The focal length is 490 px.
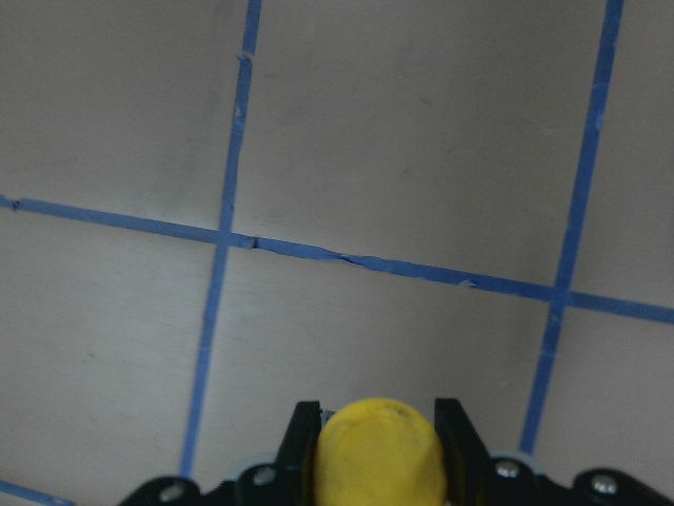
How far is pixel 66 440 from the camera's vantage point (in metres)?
0.397

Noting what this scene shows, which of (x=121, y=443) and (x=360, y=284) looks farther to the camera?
(x=121, y=443)

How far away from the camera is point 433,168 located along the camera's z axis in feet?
1.089

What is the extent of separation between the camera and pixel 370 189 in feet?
1.117

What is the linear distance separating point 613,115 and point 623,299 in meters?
0.118

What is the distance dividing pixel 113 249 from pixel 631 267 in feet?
1.208

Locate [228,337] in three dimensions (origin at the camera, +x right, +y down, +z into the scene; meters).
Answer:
(-0.083, 0.063, 0.367)

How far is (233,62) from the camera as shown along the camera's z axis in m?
0.352

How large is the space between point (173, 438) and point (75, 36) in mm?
318

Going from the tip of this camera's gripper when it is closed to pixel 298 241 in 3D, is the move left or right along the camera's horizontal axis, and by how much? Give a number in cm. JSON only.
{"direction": "left", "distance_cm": 4.1}

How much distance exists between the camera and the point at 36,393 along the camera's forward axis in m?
0.399

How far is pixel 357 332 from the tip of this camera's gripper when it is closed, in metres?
0.188

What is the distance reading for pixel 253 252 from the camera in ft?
1.177

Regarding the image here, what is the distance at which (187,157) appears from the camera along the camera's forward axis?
363 mm

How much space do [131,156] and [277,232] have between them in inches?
5.06

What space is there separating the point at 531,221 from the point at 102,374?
1.118 feet

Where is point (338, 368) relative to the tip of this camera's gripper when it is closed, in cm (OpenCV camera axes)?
(-1.2, 2.5, 19.3)

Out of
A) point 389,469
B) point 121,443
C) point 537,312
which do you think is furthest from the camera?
point 121,443

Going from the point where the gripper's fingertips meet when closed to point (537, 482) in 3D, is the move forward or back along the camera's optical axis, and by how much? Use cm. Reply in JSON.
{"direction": "back", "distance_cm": 5.2}

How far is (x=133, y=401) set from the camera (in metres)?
0.384

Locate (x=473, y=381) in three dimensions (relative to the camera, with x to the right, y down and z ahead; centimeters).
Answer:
(9.2, 8.8, 33.6)

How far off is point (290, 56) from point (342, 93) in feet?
0.152

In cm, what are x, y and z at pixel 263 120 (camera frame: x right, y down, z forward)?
(-5.4, -9.5, 35.1)

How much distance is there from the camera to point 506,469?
111 mm

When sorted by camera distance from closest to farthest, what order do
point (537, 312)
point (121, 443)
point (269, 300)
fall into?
point (537, 312), point (269, 300), point (121, 443)

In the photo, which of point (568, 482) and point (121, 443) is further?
point (121, 443)
